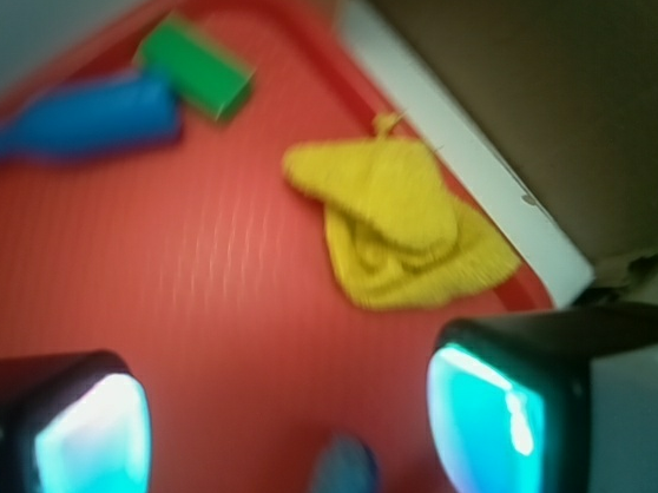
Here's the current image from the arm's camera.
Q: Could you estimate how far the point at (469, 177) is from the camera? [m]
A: 0.25 meters
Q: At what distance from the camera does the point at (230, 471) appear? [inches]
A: 8 inches
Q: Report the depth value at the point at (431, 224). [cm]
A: 20 centimeters
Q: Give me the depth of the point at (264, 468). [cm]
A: 19 centimeters
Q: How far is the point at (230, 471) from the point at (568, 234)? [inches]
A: 9 inches
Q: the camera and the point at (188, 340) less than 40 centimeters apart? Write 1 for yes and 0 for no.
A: 1
